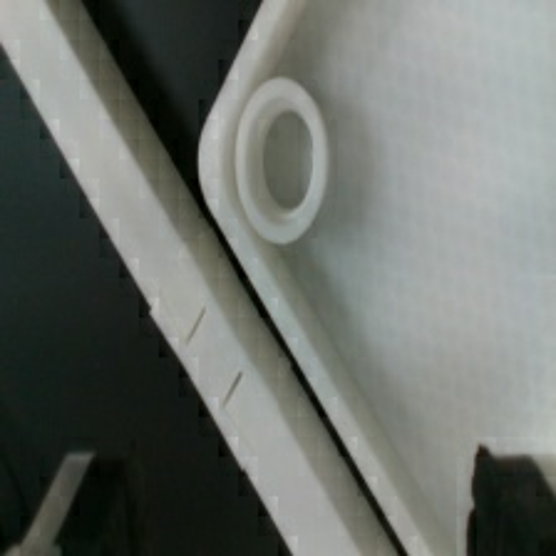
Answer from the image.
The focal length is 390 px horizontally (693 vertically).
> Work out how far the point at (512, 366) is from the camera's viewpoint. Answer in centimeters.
approximately 15.7 centimeters
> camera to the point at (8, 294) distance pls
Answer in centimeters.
approximately 19.8 centimeters
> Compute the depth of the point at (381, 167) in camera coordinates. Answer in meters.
approximately 0.159 meters
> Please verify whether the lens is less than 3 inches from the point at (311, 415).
no
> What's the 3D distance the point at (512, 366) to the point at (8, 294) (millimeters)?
approximately 234 millimeters
